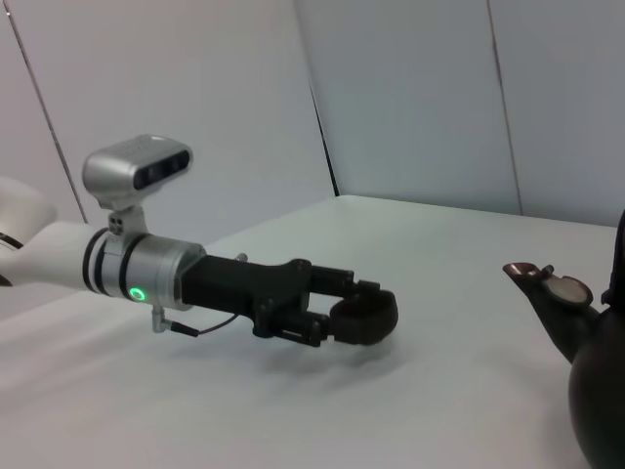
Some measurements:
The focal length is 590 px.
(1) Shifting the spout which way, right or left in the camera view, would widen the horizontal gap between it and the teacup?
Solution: right
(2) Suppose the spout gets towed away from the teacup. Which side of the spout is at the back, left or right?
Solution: left
